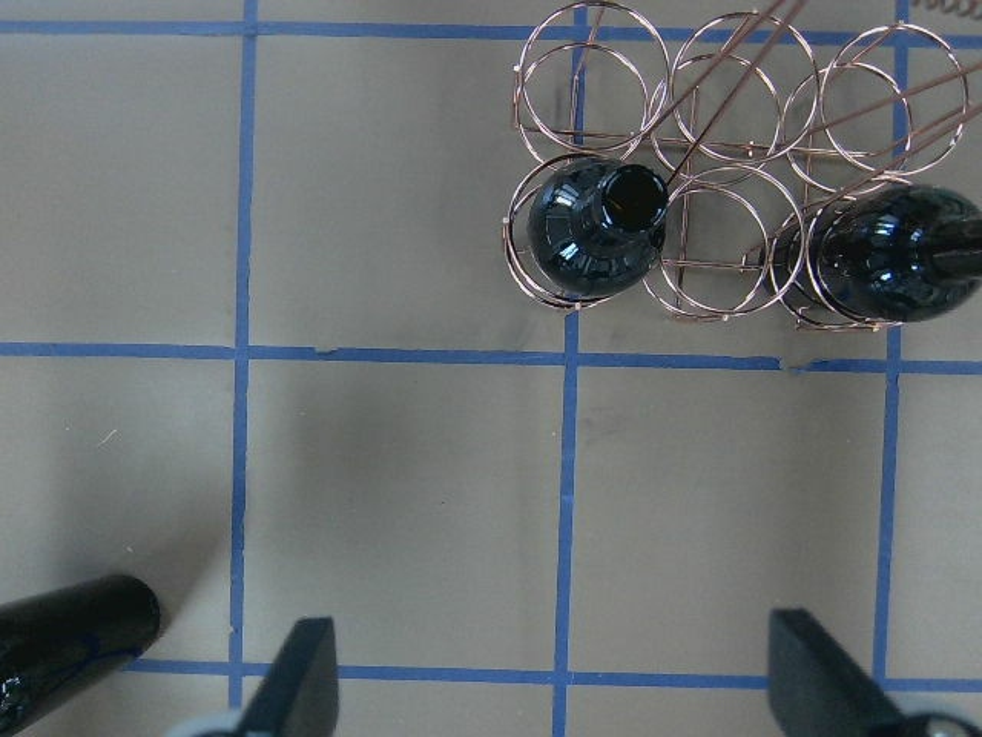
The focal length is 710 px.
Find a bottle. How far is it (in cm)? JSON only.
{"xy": [599, 211], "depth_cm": 27.2}
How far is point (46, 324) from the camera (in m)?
0.53
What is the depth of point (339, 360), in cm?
52.8
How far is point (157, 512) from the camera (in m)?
0.53
